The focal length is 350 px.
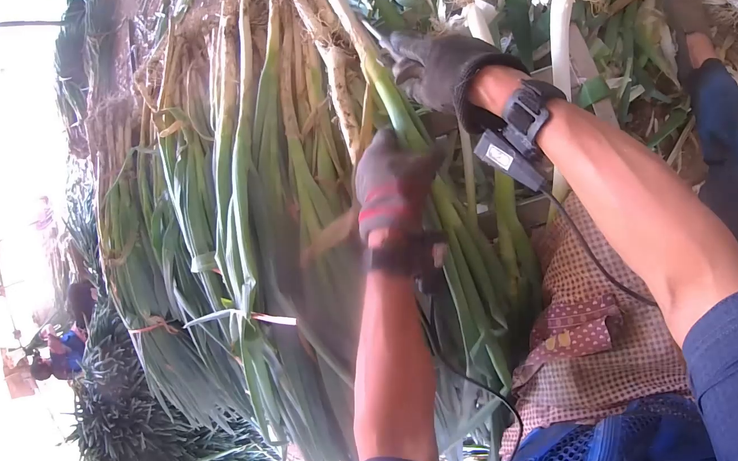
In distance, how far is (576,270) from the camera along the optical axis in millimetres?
335

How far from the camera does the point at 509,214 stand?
429mm

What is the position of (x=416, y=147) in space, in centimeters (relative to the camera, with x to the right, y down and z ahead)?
(5.5, -9.9, 40.3)

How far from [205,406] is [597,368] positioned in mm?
946

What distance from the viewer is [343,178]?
1.573ft

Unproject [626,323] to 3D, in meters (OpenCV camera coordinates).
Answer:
(0.283, 0.106, 0.296)

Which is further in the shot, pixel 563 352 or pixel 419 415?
pixel 563 352

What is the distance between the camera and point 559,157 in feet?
0.735

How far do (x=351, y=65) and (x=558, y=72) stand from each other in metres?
0.270

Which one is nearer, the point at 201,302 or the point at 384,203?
the point at 384,203

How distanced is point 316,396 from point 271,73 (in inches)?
19.74

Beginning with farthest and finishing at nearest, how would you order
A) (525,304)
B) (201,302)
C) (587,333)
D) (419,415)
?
(201,302)
(525,304)
(587,333)
(419,415)

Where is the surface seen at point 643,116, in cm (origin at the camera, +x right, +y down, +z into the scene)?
(55.8, -24.1, 51.4)

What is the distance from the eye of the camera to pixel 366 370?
0.298 m

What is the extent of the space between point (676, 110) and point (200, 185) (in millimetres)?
935

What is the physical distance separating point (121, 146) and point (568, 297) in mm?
976

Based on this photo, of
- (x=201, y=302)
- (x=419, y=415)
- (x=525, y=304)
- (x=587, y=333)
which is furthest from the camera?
(x=201, y=302)

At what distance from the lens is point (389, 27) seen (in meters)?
0.459

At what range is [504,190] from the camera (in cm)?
42.9

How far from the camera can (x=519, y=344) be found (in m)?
0.470

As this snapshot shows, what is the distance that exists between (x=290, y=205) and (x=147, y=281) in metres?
0.510

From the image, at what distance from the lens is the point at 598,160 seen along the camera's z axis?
193 mm
